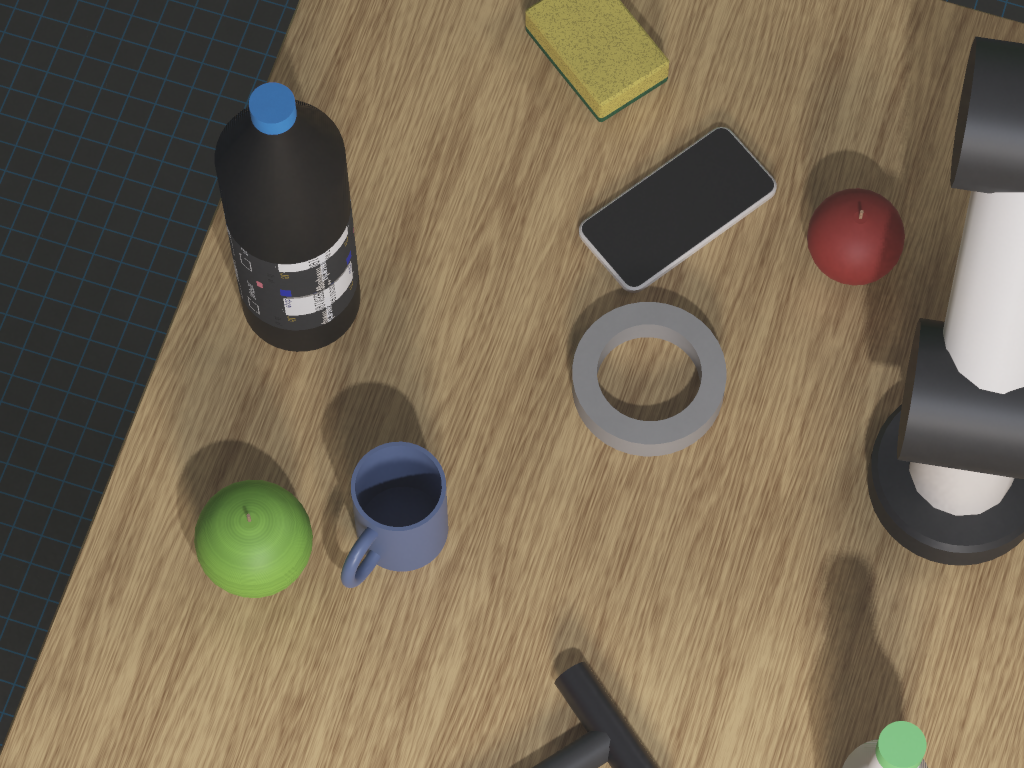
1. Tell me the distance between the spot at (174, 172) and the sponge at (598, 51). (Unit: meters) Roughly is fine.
1.1
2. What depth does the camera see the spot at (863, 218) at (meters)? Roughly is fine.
2.3
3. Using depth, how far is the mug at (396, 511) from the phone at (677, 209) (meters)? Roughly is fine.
0.3
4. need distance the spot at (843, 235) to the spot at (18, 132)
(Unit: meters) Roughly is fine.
1.3
